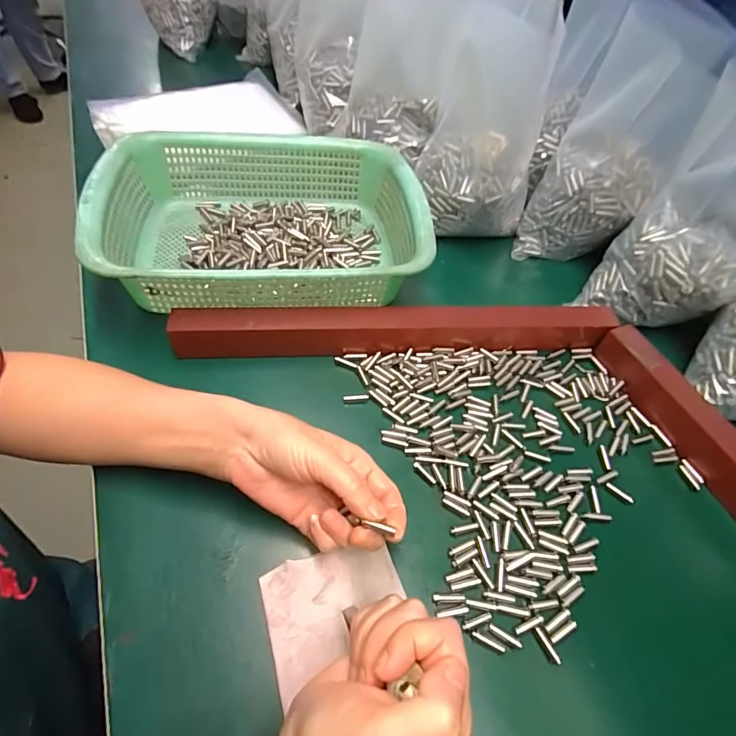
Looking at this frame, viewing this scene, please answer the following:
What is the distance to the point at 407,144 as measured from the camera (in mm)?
505

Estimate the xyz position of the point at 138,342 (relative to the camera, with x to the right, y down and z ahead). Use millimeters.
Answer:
(-218, -24, 413)

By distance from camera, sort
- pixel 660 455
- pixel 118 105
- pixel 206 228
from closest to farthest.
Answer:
pixel 660 455
pixel 206 228
pixel 118 105

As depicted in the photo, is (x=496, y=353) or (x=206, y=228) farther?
(x=206, y=228)

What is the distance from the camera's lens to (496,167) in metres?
0.467

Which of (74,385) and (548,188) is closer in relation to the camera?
(74,385)

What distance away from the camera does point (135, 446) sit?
28.7cm

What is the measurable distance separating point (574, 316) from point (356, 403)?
0.720 ft

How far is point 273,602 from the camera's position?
0.275 metres

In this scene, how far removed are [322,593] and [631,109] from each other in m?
0.484

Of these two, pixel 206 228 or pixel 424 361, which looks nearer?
pixel 424 361

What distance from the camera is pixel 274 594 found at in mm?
278

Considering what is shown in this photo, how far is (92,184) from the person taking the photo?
0.376 meters

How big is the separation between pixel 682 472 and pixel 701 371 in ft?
0.317

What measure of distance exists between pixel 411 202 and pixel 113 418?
0.316 meters

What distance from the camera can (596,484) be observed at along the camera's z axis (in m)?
0.343

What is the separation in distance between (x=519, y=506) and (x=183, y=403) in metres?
0.253

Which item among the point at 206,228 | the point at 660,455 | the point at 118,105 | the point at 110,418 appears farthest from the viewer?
the point at 118,105

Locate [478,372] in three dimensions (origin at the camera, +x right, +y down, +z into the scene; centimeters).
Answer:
(10.1, 0.4, 39.9)

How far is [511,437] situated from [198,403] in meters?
0.245

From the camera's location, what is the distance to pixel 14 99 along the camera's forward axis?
188.2cm

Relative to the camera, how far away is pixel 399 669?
0.192 meters

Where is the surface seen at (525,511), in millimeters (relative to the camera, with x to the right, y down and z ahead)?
(117, 107, 325)
